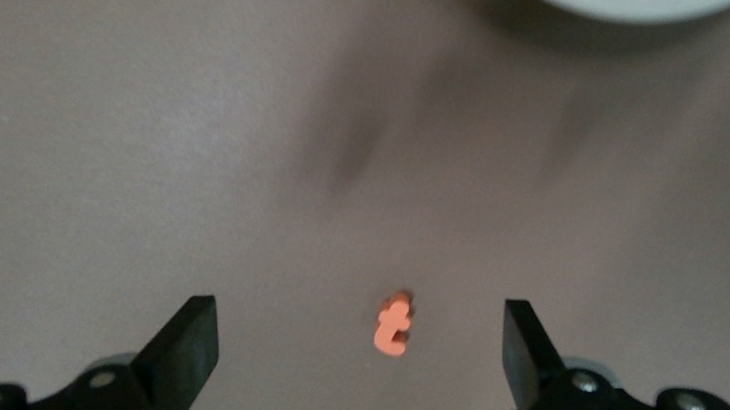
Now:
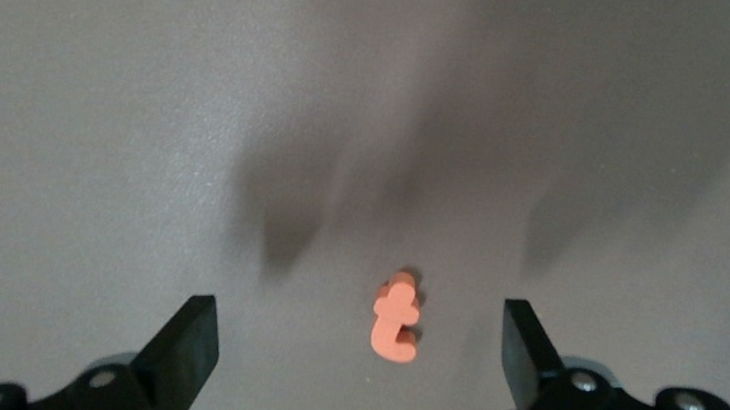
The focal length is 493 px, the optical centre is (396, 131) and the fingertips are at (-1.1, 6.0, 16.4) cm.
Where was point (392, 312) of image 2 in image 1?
[389, 312]
